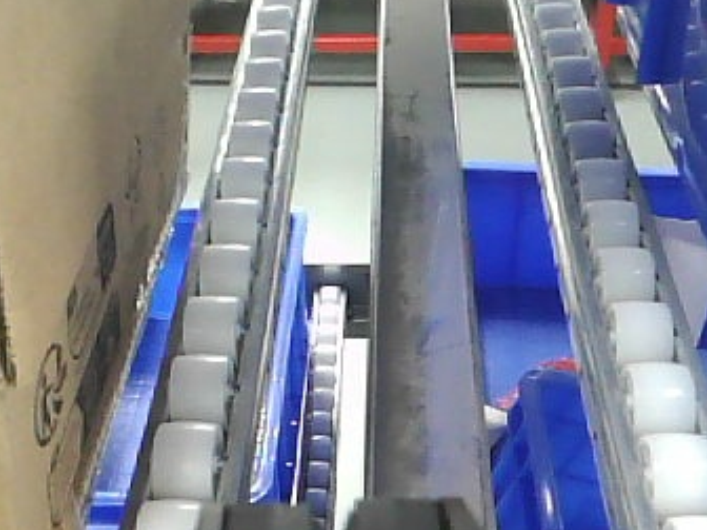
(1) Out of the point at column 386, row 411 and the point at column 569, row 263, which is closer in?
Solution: the point at column 386, row 411
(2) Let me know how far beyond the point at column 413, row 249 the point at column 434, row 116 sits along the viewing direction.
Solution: 0.089 meters
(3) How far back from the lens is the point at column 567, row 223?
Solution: 0.453 meters
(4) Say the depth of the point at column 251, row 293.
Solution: 0.432 meters
